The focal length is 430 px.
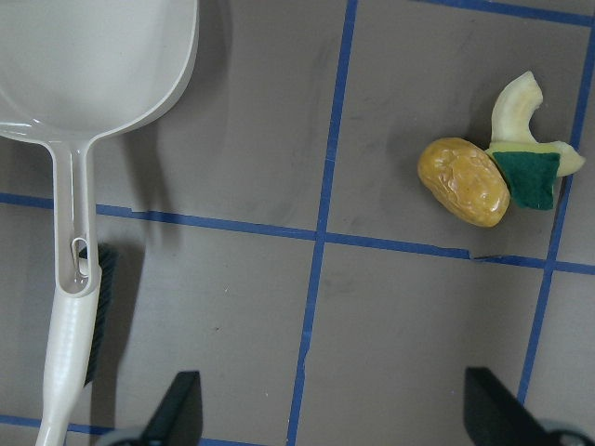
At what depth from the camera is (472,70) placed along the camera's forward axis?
0.414m

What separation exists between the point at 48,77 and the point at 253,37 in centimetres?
19.8

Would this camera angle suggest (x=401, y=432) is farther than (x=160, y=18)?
Yes

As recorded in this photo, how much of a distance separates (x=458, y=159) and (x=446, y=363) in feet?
0.708

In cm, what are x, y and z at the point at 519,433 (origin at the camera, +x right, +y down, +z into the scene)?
(5.7, 5.4, 11.0)

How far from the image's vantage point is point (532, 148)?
38.2 cm

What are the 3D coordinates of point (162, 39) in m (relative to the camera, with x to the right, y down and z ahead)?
(-0.128, -0.174, 0.404)

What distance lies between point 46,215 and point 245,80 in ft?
0.782

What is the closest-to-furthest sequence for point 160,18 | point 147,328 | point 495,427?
point 495,427
point 160,18
point 147,328

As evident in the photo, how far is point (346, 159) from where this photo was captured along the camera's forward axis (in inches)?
16.66

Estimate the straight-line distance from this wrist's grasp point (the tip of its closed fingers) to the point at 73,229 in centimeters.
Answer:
27.6

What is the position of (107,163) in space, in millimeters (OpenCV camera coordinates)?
(-187, -59, 421)

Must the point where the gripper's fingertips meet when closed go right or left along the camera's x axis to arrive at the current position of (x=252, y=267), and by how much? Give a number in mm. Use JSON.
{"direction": "left", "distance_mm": 59}

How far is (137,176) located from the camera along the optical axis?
0.423 m

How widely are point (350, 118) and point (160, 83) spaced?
184 mm

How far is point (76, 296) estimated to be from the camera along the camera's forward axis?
0.342 m

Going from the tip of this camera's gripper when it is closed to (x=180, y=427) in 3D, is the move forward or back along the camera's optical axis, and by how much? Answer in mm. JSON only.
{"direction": "back", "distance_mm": 40}

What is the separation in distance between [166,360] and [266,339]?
10.5 cm

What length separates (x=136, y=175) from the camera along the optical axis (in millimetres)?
423

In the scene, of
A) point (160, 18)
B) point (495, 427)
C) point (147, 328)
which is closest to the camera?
point (495, 427)

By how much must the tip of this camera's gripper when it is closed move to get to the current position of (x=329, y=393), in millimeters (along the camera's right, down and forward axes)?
(20, 120, 292)

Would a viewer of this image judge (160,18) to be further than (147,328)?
No

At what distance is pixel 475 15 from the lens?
40.8 centimetres

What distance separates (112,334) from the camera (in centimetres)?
44.2

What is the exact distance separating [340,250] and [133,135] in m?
0.232

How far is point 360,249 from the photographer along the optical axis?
0.434 metres
